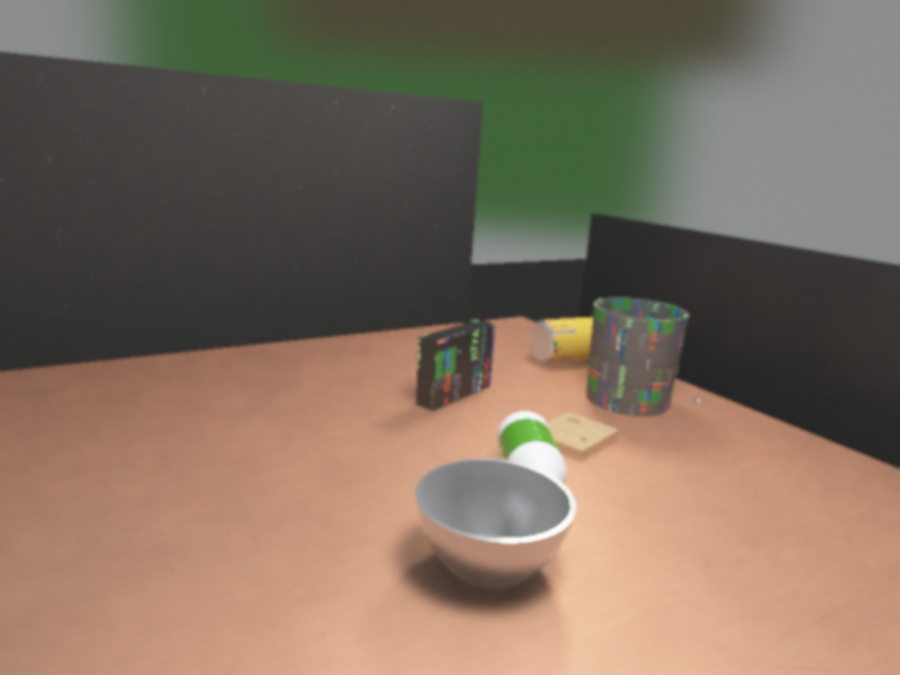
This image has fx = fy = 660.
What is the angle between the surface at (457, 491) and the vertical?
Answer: About 22°.
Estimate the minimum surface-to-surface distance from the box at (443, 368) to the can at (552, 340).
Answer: About 5 inches.
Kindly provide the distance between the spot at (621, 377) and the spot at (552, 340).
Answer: About 7 inches.
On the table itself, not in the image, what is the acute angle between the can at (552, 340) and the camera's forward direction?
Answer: About 66°.
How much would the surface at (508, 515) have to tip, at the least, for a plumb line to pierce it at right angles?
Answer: About 57°.
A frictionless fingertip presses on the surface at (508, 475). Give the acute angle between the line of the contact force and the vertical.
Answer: About 79°.
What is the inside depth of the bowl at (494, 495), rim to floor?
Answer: About 2 inches.
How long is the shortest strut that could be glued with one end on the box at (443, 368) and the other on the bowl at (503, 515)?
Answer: About 9 inches.
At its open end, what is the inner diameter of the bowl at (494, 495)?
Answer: About 5 inches.
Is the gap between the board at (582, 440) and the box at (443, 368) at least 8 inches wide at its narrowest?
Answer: No.
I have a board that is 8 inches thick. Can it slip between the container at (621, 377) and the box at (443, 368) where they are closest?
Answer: No.
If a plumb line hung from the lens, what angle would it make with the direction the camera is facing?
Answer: About 74°.
